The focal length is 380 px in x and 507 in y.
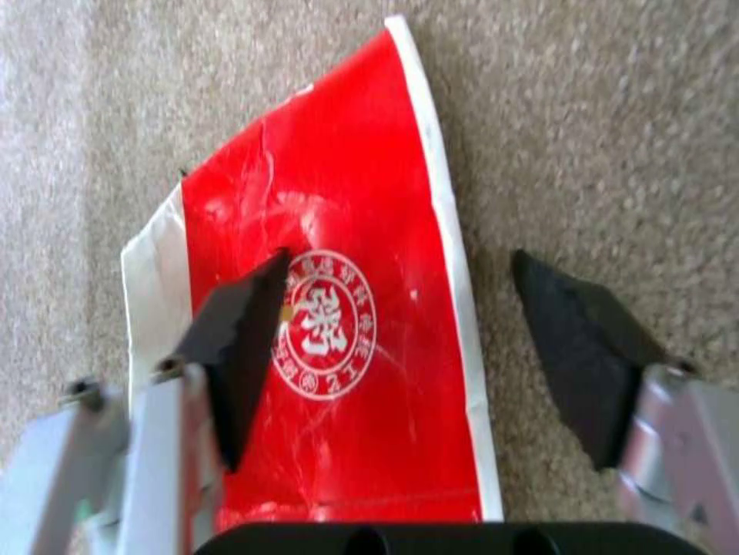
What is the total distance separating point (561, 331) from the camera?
3.76 inches

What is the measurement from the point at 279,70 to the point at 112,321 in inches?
6.69

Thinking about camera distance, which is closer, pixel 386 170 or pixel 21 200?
pixel 386 170

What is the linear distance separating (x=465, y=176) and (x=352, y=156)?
0.136ft

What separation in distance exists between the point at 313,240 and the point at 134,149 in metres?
0.16

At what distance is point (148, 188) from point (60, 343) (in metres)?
0.13

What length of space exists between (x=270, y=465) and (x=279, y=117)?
0.10 m

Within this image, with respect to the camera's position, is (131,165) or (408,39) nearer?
(408,39)

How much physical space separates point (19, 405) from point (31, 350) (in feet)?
0.13

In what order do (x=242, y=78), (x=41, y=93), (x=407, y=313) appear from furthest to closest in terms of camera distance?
1. (x=41, y=93)
2. (x=242, y=78)
3. (x=407, y=313)

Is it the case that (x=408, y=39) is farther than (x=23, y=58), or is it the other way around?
(x=23, y=58)

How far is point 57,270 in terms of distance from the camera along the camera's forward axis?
273 mm

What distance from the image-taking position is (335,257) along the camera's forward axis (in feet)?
0.45

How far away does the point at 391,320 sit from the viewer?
131mm

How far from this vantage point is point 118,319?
0.785ft

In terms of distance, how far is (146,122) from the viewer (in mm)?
226

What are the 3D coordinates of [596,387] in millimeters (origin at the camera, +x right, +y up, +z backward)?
(51, -19, -85)

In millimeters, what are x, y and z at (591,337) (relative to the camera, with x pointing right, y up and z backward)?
(51, -11, -85)

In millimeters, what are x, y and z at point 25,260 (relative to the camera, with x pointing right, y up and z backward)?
(-273, 9, -294)

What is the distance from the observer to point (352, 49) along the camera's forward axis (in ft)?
0.53

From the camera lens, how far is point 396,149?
0.13m

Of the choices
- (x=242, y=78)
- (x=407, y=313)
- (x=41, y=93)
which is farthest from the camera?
(x=41, y=93)

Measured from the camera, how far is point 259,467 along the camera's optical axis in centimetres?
14.5
